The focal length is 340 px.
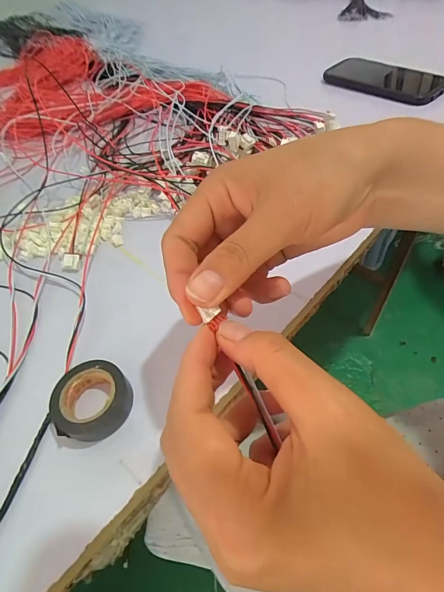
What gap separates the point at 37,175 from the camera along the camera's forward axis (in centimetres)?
43.6

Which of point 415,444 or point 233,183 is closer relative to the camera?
point 233,183

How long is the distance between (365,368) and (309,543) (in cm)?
104.1

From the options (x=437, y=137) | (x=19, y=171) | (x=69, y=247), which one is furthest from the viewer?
(x=19, y=171)

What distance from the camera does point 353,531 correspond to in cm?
11.0

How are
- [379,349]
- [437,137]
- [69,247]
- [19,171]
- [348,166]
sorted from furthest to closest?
1. [379,349]
2. [19,171]
3. [69,247]
4. [437,137]
5. [348,166]

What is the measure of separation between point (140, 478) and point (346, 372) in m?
0.969

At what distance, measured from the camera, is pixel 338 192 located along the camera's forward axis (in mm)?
161

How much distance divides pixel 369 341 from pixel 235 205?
3.412 feet

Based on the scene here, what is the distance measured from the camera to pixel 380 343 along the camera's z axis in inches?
42.49

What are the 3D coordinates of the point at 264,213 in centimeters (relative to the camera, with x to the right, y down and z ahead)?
(1.9, -3.8, 15.7)

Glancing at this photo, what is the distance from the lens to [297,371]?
133mm

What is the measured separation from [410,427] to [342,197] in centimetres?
33.3

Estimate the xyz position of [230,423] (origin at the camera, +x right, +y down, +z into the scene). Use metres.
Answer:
(0.004, 0.062, 0.166)

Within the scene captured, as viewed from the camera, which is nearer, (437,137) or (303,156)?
(303,156)

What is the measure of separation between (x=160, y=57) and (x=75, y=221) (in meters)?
1.421

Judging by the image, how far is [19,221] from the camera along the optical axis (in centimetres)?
36.9

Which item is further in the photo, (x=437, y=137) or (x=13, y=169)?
(x=13, y=169)

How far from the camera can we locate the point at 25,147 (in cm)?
49.0

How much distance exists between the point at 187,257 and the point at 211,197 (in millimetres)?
35

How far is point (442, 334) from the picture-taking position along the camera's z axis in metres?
1.061

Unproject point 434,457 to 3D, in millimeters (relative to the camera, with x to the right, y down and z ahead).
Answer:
(221, 167, 351)

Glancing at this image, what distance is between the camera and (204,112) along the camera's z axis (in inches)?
18.45
